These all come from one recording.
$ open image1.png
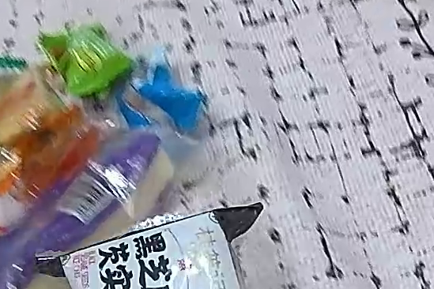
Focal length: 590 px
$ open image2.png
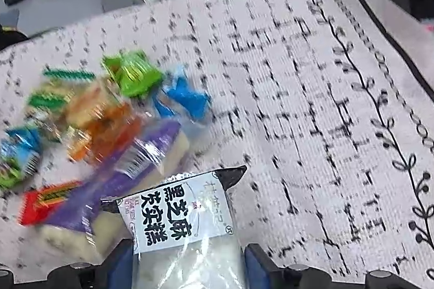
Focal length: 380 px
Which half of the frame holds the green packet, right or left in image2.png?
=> Left
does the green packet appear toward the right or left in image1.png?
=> Left
